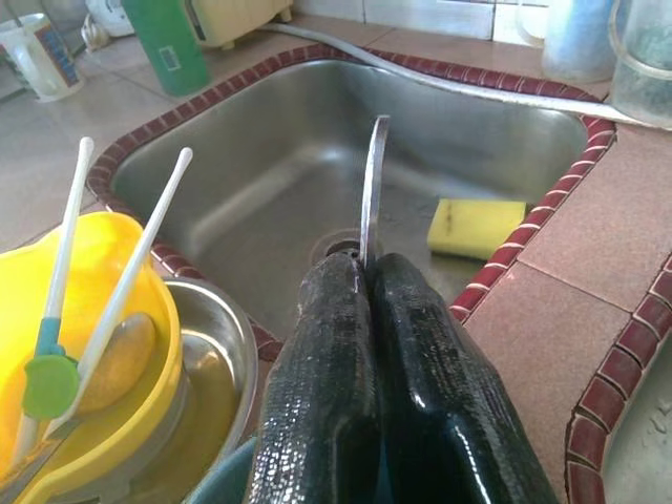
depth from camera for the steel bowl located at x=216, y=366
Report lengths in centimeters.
21.2

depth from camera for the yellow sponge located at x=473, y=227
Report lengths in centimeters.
45.1

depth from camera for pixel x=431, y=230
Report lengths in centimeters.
46.4

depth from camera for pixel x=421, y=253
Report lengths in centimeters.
47.5

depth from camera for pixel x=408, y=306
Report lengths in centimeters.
7.2

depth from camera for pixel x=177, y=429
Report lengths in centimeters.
18.8

